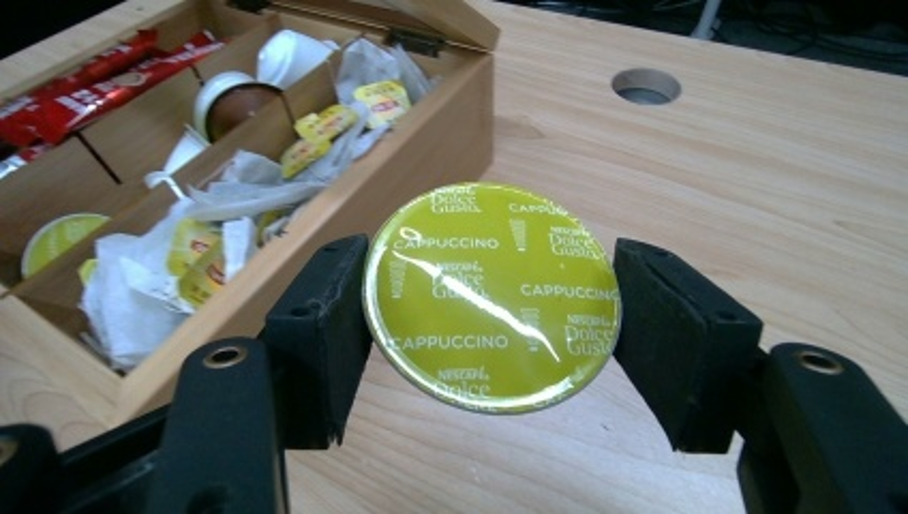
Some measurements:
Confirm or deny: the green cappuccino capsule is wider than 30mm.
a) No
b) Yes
b
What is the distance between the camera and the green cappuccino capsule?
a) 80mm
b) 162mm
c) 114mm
a
